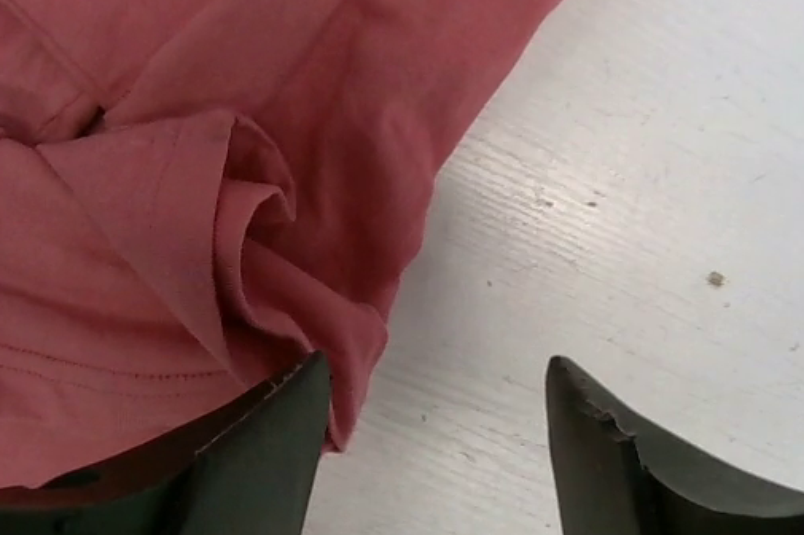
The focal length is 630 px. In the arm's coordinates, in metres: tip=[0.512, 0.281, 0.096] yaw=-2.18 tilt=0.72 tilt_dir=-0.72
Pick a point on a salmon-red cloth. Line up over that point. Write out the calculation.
Salmon-red cloth: at (212, 104)
Going straight down, the gripper lands at: (424, 313)
Offset right in the image: about -0.060 m
Offset up in the image: about 0.065 m
Image right, in the arm's axes = (cos(yaw), sin(yaw)) = (cos(-2.18), sin(-2.18)) = (-0.572, -0.820)
Image up, in the arm's axes = (-sin(yaw), cos(yaw)) = (0.820, -0.572)
Move = offset right * image right + offset up * image up = -0.060 * (-0.572, -0.820) + 0.065 * (0.820, -0.572) = (0.088, 0.012) m
Target = tip + move = (0.512, 0.281) + (0.088, 0.012) = (0.600, 0.293) m
Distance to move = sqrt(0.088^2 + 0.012^2) = 0.089 m
Already lined up (within 0.02 m)? 0.089 >= 0.02, so no
